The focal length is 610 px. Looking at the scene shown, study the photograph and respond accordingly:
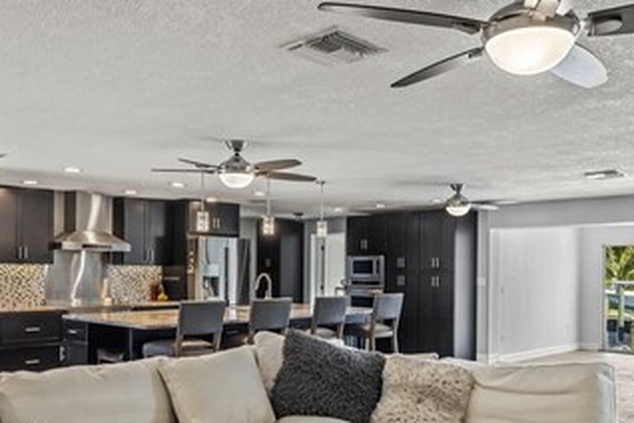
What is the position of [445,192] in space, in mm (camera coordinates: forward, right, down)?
(7673, 1587, -206)

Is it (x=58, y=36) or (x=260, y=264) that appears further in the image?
(x=260, y=264)

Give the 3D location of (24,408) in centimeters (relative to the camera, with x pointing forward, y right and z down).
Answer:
(245, -121, 81)

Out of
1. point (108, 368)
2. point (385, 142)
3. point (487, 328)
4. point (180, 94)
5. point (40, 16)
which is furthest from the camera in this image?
point (487, 328)

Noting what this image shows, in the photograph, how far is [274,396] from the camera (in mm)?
3169

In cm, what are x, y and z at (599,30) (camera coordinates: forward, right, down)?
(199, 88, -56)

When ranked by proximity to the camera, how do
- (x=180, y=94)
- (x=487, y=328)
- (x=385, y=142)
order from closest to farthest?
1. (x=180, y=94)
2. (x=385, y=142)
3. (x=487, y=328)

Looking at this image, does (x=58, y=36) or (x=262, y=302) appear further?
(x=262, y=302)

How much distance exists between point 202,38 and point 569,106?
7.25ft

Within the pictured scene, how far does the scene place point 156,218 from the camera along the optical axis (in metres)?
8.57

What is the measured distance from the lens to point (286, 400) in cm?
313

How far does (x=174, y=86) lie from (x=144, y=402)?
1.62 meters

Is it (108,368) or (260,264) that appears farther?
(260,264)

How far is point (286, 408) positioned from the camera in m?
3.11

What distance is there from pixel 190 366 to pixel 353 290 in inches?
273

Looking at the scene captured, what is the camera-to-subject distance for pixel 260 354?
3.34m

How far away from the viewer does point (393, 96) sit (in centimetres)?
349

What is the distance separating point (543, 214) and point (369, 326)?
3338 millimetres

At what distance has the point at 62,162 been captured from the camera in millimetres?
5675

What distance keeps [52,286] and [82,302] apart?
0.41 metres

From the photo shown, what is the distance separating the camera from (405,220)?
956cm

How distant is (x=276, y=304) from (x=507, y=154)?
7.62 ft

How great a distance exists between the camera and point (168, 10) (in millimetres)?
2345
